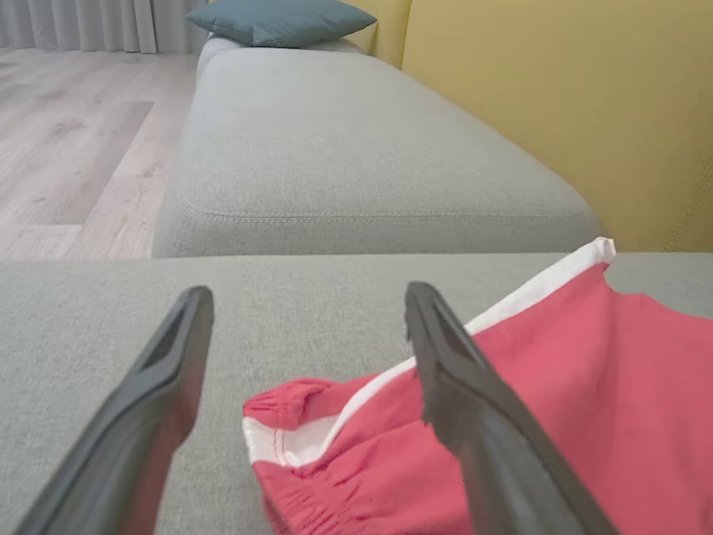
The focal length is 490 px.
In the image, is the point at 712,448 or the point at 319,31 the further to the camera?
the point at 319,31

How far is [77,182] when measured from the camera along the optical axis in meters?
1.313

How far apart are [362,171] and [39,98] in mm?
2096

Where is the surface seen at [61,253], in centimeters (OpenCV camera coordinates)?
(-64.0, -3.0, 99.9)

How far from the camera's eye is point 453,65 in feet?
3.792

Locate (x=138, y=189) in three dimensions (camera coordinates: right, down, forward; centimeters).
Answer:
(-60.9, -21.9, 130.9)

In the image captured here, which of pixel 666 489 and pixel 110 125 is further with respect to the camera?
pixel 110 125

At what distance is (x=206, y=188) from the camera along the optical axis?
0.558m

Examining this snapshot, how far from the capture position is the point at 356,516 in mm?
146

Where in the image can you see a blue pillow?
(279, 16)

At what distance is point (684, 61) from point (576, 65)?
0.192 meters

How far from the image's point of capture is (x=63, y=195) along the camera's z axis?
123.7 centimetres

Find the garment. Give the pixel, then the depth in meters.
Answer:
(617, 406), 0.232 meters

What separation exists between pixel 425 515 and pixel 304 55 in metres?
1.340

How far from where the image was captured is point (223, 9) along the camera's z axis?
155.1cm

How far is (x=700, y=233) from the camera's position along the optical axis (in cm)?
61.2

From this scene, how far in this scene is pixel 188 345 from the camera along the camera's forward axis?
83 millimetres

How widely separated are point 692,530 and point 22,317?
34.9 cm

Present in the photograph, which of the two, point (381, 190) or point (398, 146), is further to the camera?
point (398, 146)
